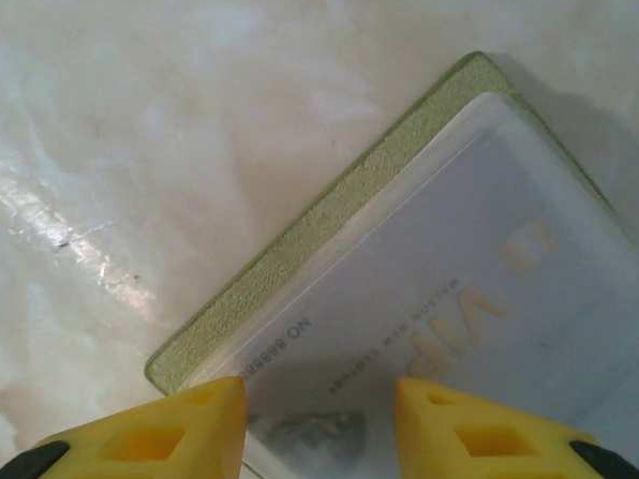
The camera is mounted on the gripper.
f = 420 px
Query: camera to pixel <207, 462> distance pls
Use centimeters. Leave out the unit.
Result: 6.4
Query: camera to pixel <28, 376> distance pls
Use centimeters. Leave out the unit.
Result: 9.4
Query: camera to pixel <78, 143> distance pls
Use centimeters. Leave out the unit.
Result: 8.7
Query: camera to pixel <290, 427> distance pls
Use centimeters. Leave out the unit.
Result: 9.6
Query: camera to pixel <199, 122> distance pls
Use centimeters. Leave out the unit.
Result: 8.9
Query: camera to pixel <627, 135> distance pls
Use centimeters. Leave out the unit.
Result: 10.3
